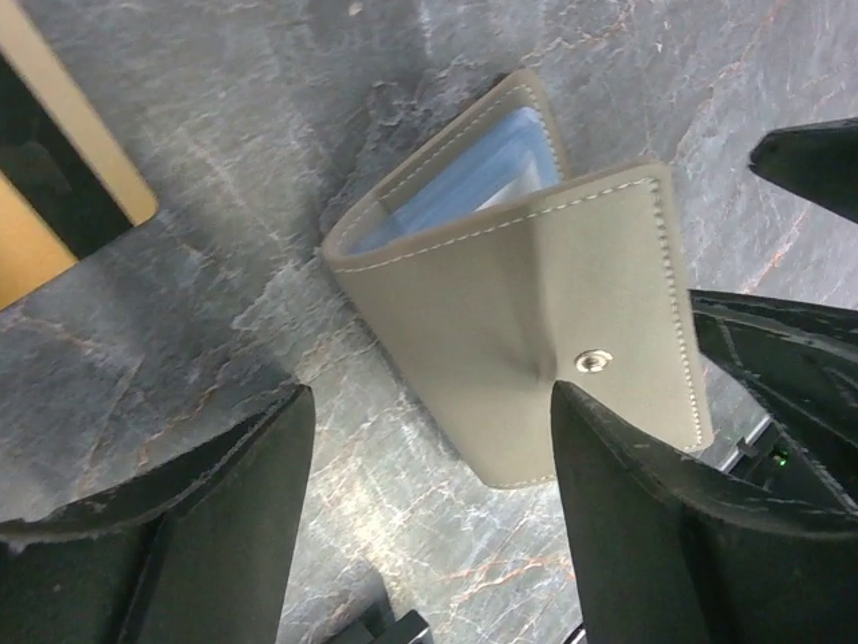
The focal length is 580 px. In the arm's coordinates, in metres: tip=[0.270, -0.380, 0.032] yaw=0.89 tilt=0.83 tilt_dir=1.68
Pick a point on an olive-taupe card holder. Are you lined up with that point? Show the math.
Olive-taupe card holder: at (530, 315)
Spot straight below the gripper: (400, 379)
Gap right in the picture ~ 0.017 m
Gap up in the picture ~ 0.022 m
Picture right, in the arm's axes = (cos(yaw), sin(yaw)) = (cos(0.89), sin(0.89)) = (0.629, 0.777)
Picture up, in the arm's axes = (-sin(yaw), cos(yaw)) = (-0.777, 0.629)
Move = gap right * picture right + gap up * picture up = 0.017 * (0.629, 0.777) + 0.022 * (-0.777, 0.629) = (-0.006, 0.027) m
Goal = tip + move = (0.270, -0.380) + (-0.006, 0.027) = (0.264, -0.353) m
Length of the move = sqrt((-0.006)**2 + 0.027**2) = 0.028 m
Lined up (within 0.02 m)? 0.028 >= 0.02, so no
